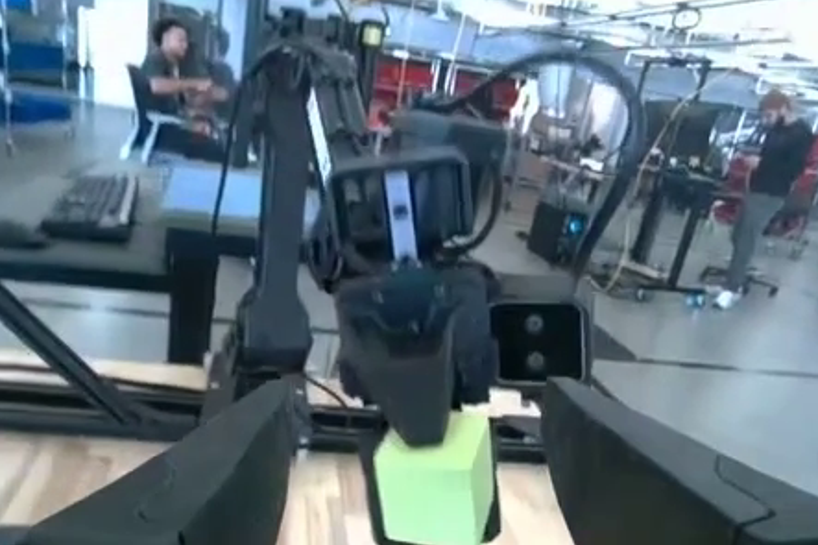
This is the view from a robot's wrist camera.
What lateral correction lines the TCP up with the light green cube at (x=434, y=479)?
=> right 1.0 cm
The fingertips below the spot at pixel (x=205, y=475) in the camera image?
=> no
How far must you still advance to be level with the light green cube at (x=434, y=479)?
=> 4.9 cm
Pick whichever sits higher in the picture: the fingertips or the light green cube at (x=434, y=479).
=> the fingertips
